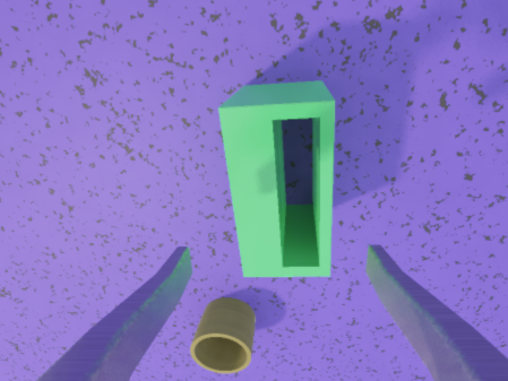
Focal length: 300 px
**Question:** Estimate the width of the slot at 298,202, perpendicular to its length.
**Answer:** 2.2 centimeters.

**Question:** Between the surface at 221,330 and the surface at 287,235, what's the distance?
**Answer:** 12.1 centimeters.

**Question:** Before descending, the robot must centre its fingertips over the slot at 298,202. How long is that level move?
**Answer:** 1.1 centimeters.

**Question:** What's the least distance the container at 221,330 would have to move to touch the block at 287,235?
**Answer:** 10.1 centimeters.

